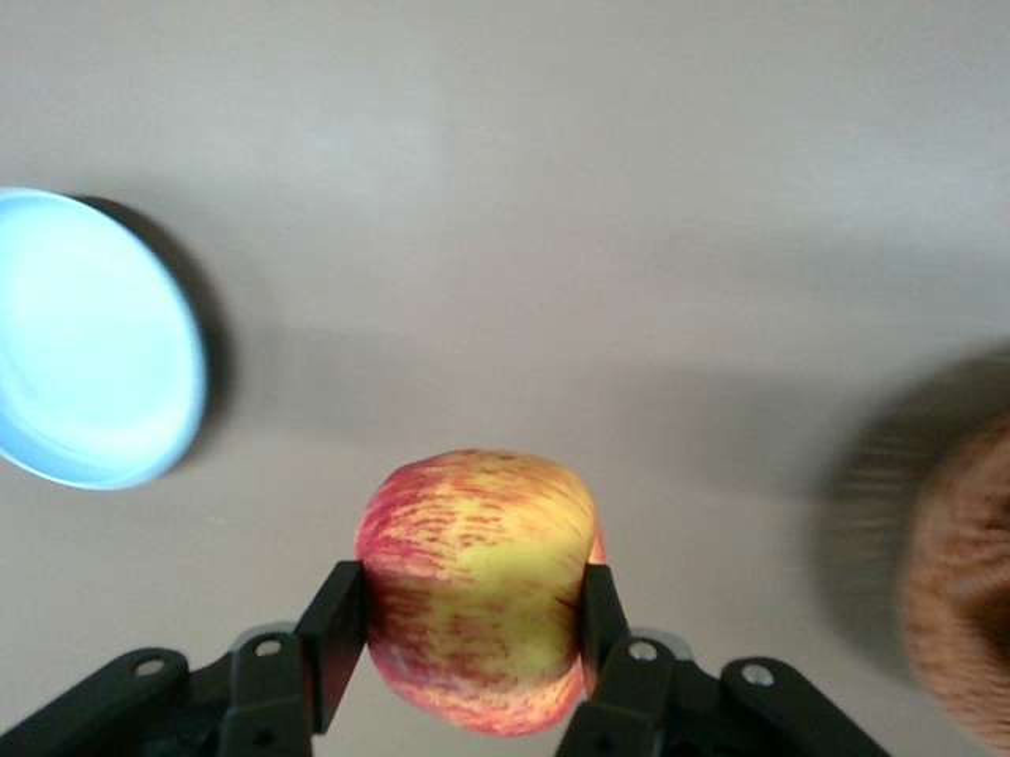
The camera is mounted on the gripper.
Q1. will need to grip the apple, how wide is it
A1. About 5.0 cm.

Q2. What's the camera's distance to the basket?
A2. About 35.0 cm.

Q3. Checking: how far is the basket @ (963, 606) from the apple @ (477, 609)?
A3. About 35.6 cm.

